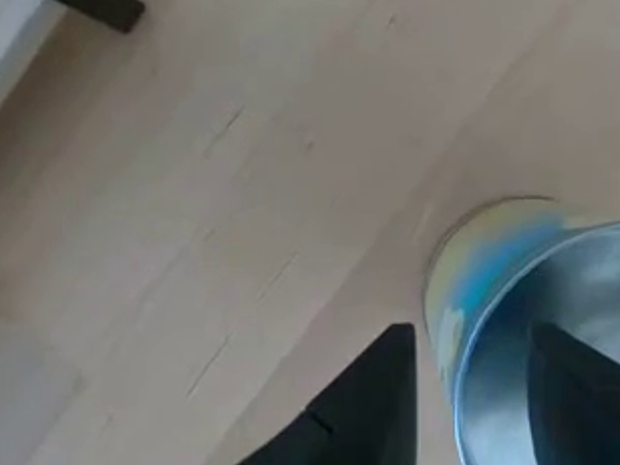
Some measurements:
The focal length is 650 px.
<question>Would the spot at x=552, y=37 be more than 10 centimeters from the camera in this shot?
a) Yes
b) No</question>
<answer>a</answer>
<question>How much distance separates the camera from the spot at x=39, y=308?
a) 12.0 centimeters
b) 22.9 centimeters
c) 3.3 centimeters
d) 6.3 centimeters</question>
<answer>b</answer>
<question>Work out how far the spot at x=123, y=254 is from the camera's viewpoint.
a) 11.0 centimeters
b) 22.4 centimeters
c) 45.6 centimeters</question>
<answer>b</answer>
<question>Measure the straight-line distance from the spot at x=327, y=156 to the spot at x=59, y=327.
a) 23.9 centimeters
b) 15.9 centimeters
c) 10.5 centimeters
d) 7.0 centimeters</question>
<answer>c</answer>
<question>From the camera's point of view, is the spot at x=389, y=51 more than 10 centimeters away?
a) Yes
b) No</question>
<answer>a</answer>
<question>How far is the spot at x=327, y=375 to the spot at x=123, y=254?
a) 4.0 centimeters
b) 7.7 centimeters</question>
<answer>b</answer>
